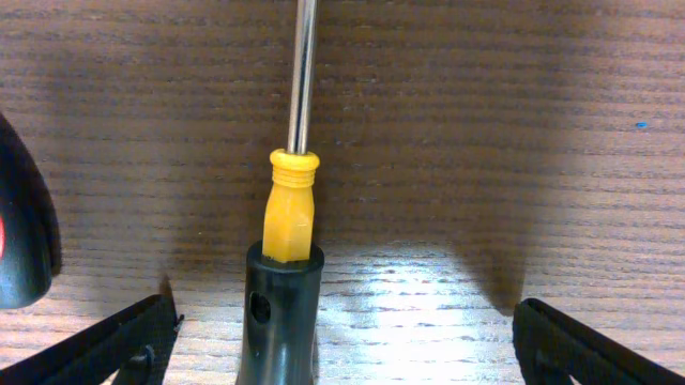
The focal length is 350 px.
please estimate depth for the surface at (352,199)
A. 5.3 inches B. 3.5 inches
B. 3.5 inches

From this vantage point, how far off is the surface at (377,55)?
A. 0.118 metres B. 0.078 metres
B. 0.078 metres

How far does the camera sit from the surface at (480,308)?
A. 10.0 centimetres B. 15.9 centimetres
A. 10.0 centimetres

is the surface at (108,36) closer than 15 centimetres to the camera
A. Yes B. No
A. Yes

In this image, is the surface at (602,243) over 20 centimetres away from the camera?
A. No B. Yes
A. No

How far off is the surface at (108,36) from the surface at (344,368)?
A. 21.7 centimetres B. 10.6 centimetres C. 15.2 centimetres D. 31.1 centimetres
B. 10.6 centimetres

